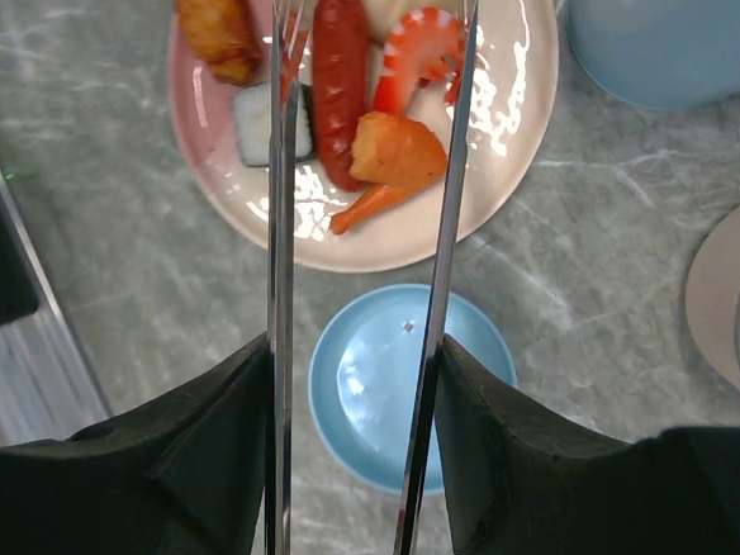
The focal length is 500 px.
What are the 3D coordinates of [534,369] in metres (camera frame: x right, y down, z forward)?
(0.094, 0.053, 0.285)

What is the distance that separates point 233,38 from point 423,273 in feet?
0.524

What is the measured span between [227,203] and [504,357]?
0.178 meters

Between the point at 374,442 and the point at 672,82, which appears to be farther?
the point at 374,442

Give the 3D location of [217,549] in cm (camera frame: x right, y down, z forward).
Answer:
(-2.8, 4.9, 8.9)

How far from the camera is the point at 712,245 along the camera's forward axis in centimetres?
23.9

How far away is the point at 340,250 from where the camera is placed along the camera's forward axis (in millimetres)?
283

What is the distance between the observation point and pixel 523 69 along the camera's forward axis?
249mm

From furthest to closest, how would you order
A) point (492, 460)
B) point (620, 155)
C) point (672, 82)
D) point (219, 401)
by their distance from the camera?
point (620, 155)
point (672, 82)
point (219, 401)
point (492, 460)

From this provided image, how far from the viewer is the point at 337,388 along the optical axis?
0.969 ft

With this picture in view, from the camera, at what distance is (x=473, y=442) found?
84 millimetres

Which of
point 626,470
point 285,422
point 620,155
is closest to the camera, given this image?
point 626,470

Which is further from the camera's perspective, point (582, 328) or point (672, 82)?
point (582, 328)

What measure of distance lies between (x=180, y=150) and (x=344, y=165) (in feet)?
0.387

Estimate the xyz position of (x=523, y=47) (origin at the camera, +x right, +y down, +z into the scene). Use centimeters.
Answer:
(7.7, -11.5, 24.7)

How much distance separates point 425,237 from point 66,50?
25.1 cm

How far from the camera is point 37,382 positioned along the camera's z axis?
0.359m

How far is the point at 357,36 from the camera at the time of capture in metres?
0.230

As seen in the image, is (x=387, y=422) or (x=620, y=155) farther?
(x=387, y=422)

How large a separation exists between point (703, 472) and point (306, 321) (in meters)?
0.284

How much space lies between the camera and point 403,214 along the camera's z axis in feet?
0.899

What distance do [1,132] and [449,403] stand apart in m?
0.362

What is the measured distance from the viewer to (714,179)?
249 millimetres
